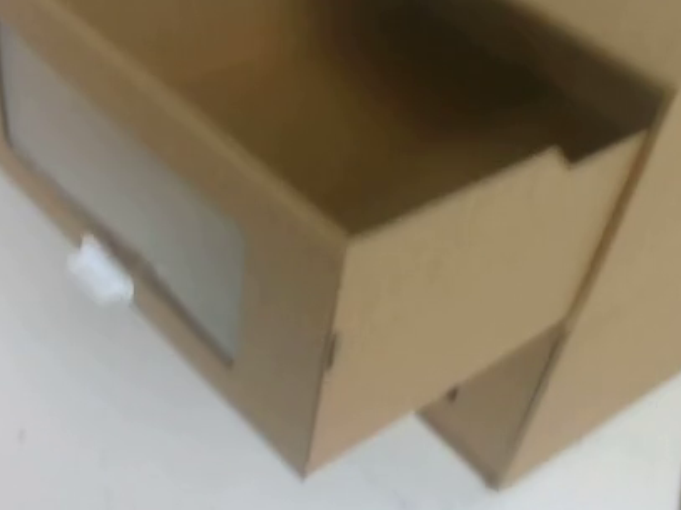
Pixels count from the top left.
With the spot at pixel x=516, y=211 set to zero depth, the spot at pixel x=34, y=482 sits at 187 millimetres.
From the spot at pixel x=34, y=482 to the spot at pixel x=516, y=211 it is 328 millimetres.
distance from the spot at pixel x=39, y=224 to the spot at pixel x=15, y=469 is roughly 210 millimetres
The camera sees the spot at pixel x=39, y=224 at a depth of 716 millimetres.
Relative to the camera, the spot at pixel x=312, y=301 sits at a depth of 334 millimetres.
